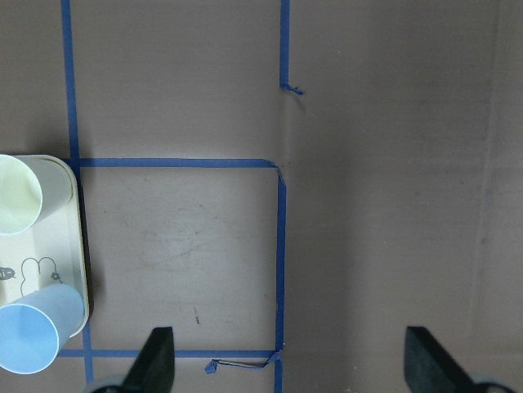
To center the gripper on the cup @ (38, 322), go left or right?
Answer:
Left, no doubt.
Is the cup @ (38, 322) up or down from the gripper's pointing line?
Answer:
The gripper should go down.
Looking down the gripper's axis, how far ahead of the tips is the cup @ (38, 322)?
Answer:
27.4 centimetres in the pointing direction.
